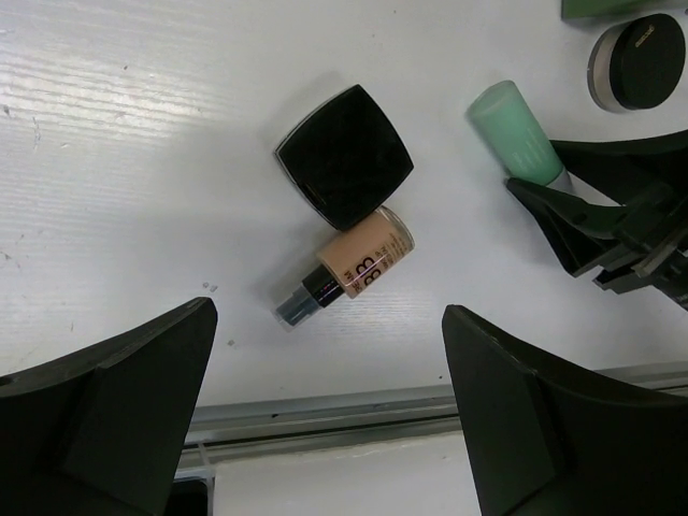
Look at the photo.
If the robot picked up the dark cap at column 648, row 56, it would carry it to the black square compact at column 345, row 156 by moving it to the left in the frame.
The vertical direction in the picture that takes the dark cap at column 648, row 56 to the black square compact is down.
